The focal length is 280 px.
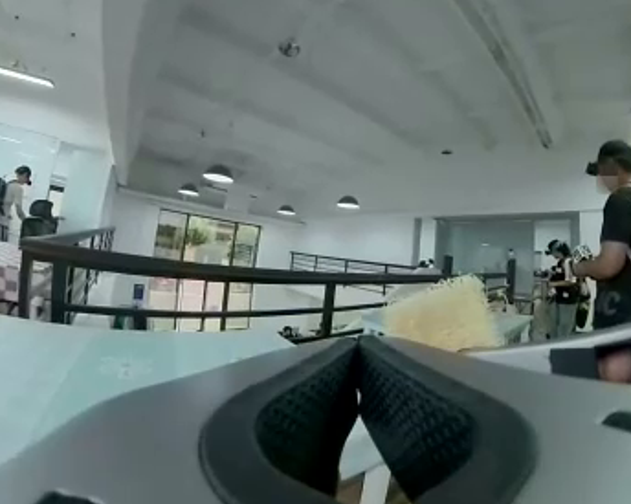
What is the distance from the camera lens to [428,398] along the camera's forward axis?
6.7cm

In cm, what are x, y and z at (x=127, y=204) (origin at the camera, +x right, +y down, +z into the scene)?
(-443.8, -98.3, 593.7)

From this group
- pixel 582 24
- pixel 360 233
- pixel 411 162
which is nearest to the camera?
pixel 582 24

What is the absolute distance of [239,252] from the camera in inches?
272.88

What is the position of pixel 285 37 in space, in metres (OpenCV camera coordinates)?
(-0.452, -2.620, 2.821)

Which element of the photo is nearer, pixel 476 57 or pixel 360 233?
pixel 476 57

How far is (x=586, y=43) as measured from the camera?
5.064 feet

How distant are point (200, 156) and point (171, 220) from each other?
5.810 ft

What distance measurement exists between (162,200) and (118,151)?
2.751m

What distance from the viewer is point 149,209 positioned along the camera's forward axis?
6.247 metres

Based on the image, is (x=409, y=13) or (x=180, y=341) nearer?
(x=180, y=341)

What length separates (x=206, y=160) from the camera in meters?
6.765

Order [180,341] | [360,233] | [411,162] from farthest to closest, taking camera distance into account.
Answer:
[360,233]
[411,162]
[180,341]

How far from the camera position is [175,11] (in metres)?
2.423

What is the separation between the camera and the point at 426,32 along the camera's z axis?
7.659ft

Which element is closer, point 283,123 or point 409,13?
point 409,13

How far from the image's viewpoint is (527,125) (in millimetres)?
3606

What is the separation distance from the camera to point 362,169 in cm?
671.1

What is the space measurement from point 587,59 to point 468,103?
6.284 ft

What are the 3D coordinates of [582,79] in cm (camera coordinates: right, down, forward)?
(330.1, -206.1, 207.1)

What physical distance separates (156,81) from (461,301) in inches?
214.89

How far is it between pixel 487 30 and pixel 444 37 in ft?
2.072

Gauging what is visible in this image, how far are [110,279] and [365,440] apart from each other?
568.9 cm
